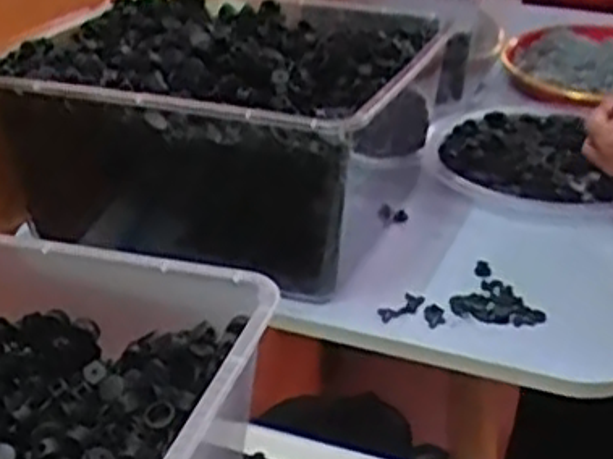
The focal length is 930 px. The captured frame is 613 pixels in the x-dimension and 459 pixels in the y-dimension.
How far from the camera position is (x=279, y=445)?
0.628 m

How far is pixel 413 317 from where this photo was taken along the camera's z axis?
647 millimetres

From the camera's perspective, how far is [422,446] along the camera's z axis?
136.2cm

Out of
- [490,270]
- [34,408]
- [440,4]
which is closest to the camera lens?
[34,408]

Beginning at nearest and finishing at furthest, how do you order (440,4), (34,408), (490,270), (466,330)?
(34,408), (466,330), (490,270), (440,4)

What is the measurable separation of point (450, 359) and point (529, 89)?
54.8 centimetres

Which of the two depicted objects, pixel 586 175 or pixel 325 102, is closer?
pixel 325 102

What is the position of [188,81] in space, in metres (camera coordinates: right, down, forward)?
(-0.089, -0.112, 0.707)

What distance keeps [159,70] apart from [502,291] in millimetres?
307

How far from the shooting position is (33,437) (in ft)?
1.742

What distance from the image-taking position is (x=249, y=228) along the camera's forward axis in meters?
0.657

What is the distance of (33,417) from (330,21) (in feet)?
2.291

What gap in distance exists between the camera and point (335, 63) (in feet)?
2.407

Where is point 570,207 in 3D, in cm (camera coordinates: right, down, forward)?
(22.0, -1.8, 76.9)

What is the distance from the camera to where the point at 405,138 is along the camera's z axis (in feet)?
2.642

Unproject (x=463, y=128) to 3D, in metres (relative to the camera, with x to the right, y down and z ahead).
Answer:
(0.160, -0.103, 0.942)

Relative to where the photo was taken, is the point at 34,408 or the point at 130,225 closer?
the point at 34,408

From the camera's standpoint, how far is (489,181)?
0.826 metres

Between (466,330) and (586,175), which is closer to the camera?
(466,330)

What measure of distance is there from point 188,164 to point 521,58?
0.597m

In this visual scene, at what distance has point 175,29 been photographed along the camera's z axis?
0.803 m

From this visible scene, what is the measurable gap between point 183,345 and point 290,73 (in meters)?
0.293

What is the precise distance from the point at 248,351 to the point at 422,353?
0.184m
